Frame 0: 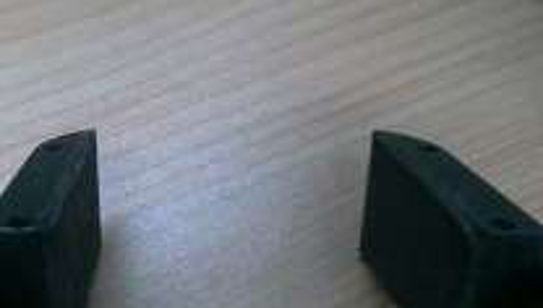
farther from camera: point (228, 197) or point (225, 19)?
point (225, 19)
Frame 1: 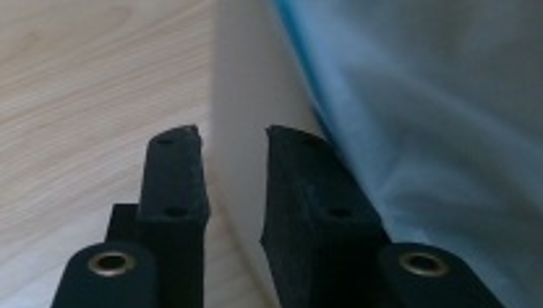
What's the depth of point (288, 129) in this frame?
approx. 4.3 inches
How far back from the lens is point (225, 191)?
approx. 7.4 inches
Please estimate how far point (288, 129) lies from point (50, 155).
approx. 4.5 inches
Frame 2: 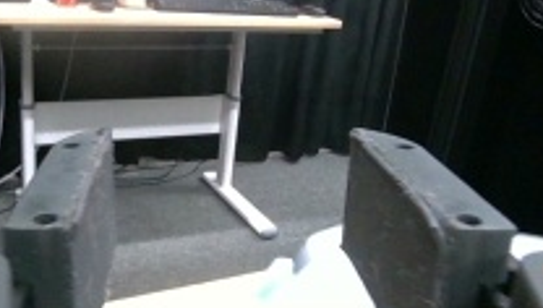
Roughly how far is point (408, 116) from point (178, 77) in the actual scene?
approx. 31.7 inches
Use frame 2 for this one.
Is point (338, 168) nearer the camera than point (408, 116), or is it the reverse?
point (408, 116)
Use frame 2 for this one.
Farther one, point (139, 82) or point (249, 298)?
point (139, 82)
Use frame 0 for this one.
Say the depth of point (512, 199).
approx. 4.8 inches
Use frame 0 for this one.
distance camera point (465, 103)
approx. 5.2 inches
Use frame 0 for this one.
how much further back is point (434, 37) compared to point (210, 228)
approx. 1.3 inches
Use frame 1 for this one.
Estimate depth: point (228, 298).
approx. 6.7 inches
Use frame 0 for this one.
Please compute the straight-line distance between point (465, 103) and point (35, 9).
approx. 4.1 inches
